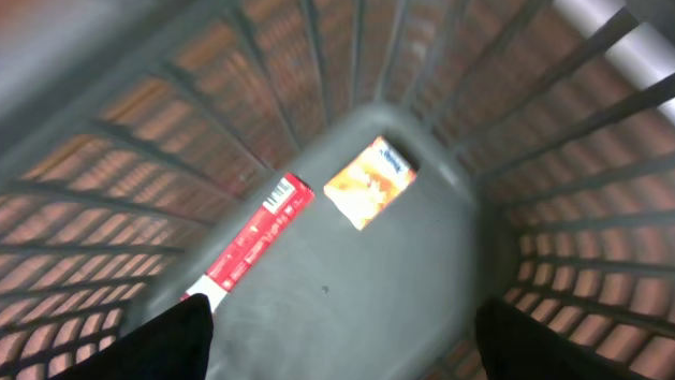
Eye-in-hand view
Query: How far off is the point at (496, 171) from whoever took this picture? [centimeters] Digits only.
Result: 29.8
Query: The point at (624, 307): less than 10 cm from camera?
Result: No
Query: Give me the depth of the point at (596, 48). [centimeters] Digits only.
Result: 15.5
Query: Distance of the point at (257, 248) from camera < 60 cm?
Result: Yes
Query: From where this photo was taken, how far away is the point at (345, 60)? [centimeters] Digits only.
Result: 25.2
